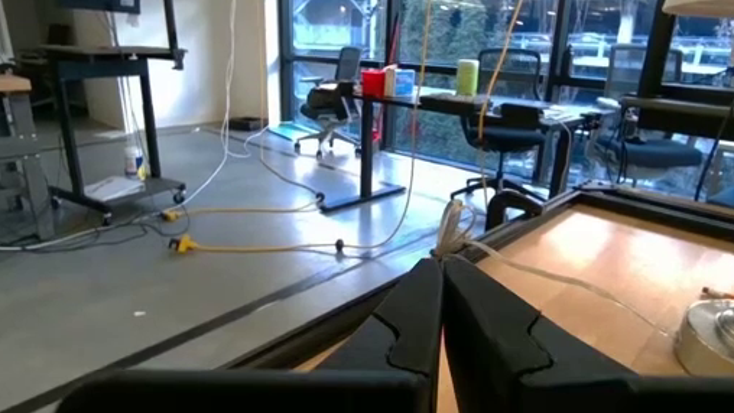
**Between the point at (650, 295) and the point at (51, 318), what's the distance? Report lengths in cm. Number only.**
196.4

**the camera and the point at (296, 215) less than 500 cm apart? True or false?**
true

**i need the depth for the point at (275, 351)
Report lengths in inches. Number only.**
14.1

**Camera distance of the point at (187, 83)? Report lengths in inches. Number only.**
182.4

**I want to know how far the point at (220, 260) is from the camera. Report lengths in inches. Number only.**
88.0

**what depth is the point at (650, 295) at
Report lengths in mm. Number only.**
488

